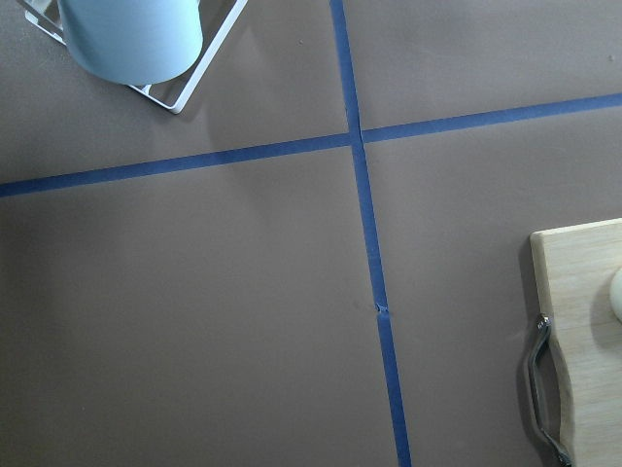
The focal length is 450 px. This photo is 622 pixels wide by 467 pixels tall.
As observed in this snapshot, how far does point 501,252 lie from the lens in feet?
1.124

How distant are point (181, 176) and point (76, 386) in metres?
0.175

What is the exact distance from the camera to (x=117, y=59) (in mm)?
234

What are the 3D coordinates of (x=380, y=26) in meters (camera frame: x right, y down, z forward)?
(0.052, -0.158, 0.342)

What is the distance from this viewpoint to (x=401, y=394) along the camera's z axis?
1.120ft

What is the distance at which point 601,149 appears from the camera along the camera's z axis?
1.128 ft

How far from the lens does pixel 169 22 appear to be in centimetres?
23.2

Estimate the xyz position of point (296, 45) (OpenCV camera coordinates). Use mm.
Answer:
(-11, -144, 340)

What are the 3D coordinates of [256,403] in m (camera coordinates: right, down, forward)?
(-0.042, 0.125, 0.339)

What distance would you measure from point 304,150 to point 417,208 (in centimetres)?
9.6

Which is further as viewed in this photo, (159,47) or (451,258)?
(451,258)

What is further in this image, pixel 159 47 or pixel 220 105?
pixel 220 105

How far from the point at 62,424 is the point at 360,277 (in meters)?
0.247

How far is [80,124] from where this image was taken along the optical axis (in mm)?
338

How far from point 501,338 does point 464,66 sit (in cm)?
20.8

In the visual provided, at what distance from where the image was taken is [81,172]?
33.7 centimetres

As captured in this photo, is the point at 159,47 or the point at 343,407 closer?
the point at 159,47

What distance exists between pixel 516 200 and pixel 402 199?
0.086 metres

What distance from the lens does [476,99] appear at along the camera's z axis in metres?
0.343

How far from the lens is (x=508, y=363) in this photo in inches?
13.47

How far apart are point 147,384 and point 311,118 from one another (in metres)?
0.234
